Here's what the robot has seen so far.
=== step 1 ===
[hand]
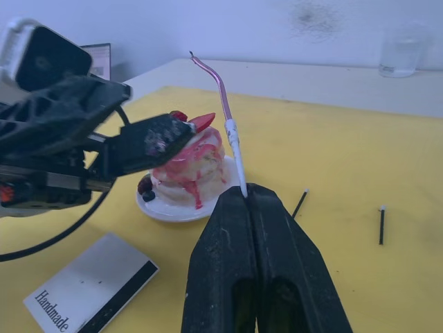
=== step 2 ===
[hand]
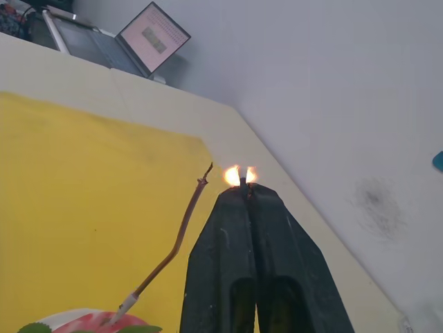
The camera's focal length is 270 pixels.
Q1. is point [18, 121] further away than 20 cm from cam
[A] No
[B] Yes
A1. [B] Yes

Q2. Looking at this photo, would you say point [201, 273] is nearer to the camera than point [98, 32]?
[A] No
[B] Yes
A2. [B] Yes

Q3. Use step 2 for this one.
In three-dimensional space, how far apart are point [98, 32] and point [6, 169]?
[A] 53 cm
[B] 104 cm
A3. [B] 104 cm

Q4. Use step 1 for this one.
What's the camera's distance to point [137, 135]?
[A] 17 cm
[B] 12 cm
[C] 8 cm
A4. [A] 17 cm

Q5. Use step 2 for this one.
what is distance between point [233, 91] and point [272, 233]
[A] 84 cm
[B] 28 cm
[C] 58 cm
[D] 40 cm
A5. [A] 84 cm

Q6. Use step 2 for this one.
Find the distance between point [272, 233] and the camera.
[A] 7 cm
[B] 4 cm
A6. [A] 7 cm

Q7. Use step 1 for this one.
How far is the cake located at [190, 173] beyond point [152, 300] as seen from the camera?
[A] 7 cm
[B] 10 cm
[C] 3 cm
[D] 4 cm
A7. [D] 4 cm

